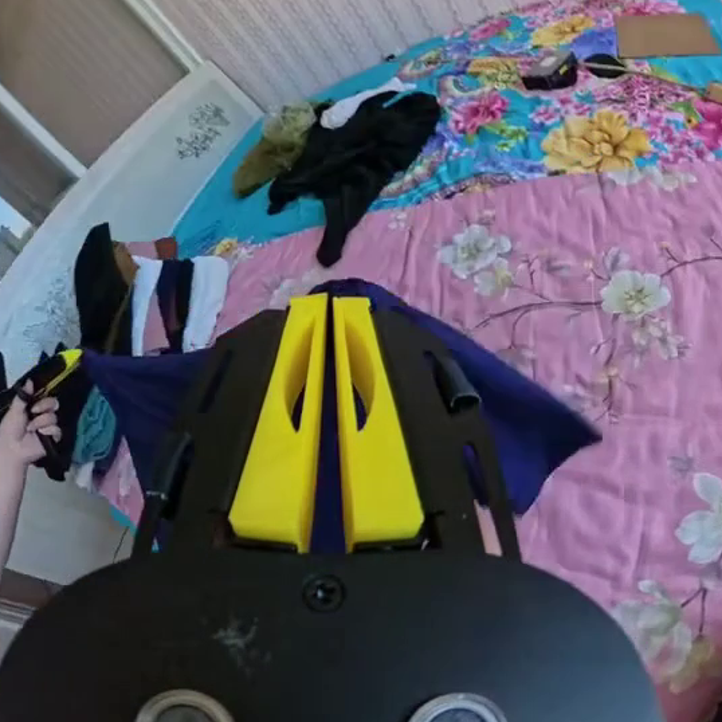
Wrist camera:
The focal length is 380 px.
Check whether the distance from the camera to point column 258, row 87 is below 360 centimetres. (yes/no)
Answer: yes
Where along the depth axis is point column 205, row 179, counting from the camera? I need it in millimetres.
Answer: 1595 millimetres
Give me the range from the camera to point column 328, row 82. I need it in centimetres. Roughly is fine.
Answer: 161 centimetres
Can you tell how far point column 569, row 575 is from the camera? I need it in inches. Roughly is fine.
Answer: 14 inches
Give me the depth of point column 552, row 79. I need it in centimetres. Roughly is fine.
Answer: 69 centimetres
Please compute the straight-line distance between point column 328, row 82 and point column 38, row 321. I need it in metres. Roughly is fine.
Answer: 1.79 metres
